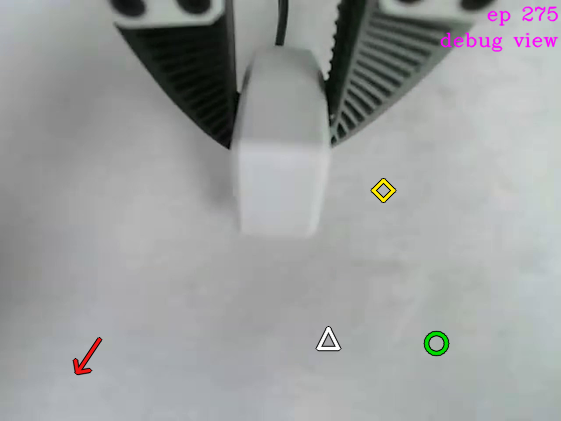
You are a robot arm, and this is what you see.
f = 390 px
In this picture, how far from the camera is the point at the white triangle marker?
about 12.4 cm
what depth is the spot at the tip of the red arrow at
about 11.5 cm
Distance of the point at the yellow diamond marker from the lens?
about 14.3 cm
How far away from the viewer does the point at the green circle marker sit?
about 12.7 cm
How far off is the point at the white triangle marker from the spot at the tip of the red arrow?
about 7.5 cm
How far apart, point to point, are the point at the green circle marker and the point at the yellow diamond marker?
about 5.4 cm
